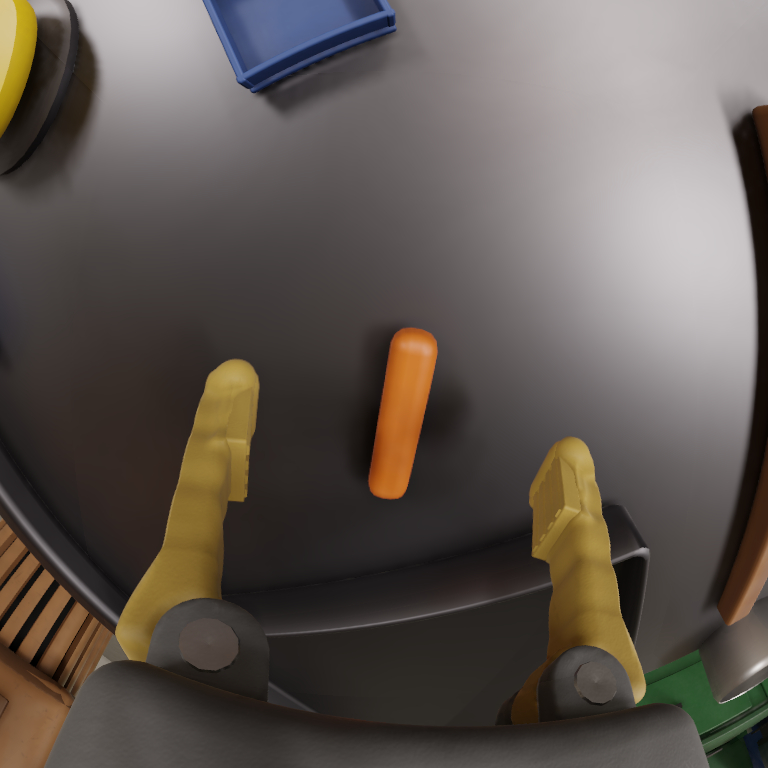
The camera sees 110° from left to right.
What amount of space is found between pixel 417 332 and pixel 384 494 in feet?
0.243

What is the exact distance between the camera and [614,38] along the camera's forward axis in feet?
0.322

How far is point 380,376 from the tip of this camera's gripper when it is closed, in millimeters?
40

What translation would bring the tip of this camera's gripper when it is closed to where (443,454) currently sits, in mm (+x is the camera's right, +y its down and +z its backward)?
(21, 16, -49)

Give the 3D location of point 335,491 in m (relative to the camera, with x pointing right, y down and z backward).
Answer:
(-0.025, 0.055, -0.197)

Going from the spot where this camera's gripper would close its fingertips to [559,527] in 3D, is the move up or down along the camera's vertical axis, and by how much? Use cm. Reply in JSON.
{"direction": "down", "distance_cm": 2.3}

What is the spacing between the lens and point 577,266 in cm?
14.3

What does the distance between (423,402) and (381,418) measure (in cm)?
1.8

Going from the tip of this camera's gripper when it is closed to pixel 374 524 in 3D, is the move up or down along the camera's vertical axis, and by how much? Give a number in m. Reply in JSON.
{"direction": "down", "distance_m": 0.058}

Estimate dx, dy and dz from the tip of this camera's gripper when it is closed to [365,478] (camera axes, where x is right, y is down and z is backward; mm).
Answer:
(-16, 29, -57)

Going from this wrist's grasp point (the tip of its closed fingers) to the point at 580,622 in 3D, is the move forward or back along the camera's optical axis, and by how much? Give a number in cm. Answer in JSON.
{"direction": "back", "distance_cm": 6.8}

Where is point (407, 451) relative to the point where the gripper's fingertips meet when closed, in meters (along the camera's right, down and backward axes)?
(0.003, 0.010, -0.028)

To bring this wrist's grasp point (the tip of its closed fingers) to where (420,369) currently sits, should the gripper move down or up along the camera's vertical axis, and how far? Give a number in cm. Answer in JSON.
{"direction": "up", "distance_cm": 2.3}

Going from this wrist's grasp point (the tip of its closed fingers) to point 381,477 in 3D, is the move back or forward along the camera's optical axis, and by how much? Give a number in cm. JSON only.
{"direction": "forward", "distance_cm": 3.5}

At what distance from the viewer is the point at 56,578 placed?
0.221 metres

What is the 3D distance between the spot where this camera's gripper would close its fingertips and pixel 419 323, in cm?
4.8

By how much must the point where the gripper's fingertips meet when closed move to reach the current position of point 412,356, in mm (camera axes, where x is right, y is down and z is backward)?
(3, -27, -10)

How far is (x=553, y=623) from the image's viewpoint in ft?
0.257

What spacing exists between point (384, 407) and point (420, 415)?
0.015 m

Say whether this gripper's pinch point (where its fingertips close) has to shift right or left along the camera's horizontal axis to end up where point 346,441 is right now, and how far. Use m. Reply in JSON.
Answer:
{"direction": "left", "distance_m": 0.025}
